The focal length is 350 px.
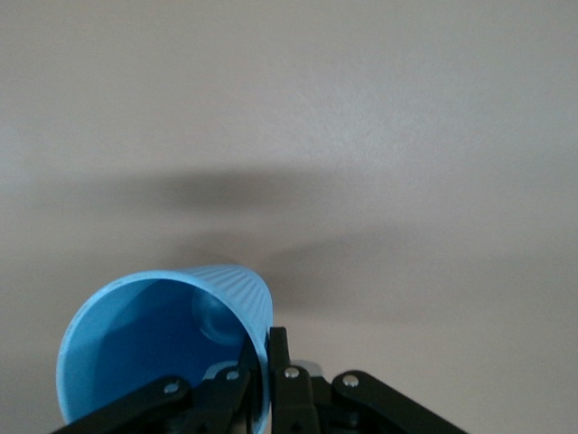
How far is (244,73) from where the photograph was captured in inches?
10.34

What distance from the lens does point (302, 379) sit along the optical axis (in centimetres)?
11.5

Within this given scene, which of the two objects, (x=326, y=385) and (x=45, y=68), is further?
(x=45, y=68)

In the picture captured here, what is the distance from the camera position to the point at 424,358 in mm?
303

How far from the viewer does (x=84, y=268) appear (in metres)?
0.292

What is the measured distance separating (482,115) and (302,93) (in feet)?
0.458

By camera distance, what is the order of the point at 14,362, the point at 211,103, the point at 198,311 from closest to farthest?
1. the point at 198,311
2. the point at 211,103
3. the point at 14,362

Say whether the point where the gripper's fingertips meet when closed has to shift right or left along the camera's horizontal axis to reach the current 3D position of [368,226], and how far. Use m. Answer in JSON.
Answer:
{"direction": "right", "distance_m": 0.073}

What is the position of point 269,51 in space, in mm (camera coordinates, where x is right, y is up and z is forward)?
(-16, 125, 259)

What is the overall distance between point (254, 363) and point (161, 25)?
9.77 inches

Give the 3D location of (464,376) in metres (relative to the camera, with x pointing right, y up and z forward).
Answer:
(0.153, -0.140, 0.306)

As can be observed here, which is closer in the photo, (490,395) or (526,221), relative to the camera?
(526,221)

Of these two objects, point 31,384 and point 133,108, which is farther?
point 31,384

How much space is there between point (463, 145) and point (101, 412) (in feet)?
0.914

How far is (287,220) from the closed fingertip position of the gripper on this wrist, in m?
0.132

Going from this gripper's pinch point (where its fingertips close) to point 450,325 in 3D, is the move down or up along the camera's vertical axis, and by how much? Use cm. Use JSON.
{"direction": "down", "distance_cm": 3.2}

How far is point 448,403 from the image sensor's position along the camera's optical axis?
0.311m

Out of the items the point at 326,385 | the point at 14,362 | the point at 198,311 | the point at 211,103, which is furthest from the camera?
the point at 14,362

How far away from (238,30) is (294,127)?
0.267 ft

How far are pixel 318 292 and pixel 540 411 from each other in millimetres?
231

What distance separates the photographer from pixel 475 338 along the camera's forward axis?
0.299 m

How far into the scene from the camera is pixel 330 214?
0.281 m

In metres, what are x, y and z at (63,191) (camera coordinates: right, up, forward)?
(-0.184, 0.022, 0.280)

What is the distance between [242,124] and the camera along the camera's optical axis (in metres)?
0.269

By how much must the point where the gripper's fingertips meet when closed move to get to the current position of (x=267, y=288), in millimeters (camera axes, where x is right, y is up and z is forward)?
(-8, 3, 120)

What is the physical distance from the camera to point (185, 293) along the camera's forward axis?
23.6 centimetres

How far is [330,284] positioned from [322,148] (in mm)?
111
